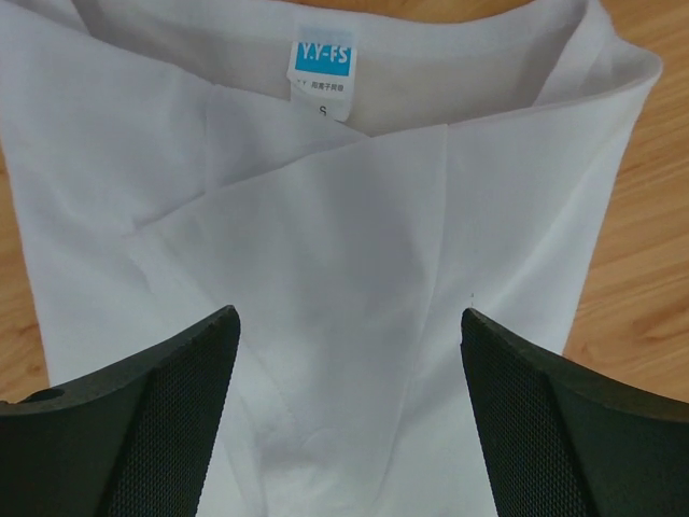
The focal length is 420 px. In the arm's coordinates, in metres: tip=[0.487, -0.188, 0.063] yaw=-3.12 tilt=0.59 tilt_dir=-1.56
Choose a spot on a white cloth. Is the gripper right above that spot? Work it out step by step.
White cloth: at (178, 193)
Spot straight below the gripper: (349, 281)
Gap right in the image ≈ -0.072 m
Gap up in the image ≈ 0.041 m
Image right, in the arm's axes = (cos(yaw), sin(yaw)) = (cos(-3.12), sin(-3.12)) = (-1.000, -0.022)
Image up, in the arm's axes = (-sin(yaw), cos(yaw)) = (0.022, -1.000)
Move = gap right * image right + gap up * image up = -0.072 * (-1.000, -0.022) + 0.041 * (0.022, -1.000) = (0.073, -0.039) m
Target = tip + move = (0.487, -0.188) + (0.073, -0.039) = (0.560, -0.227) m
Distance to move = sqrt(0.073^2 + (-0.039)^2) = 0.083 m
Lined up (within 0.02 m)? 0.083 >= 0.02, so no
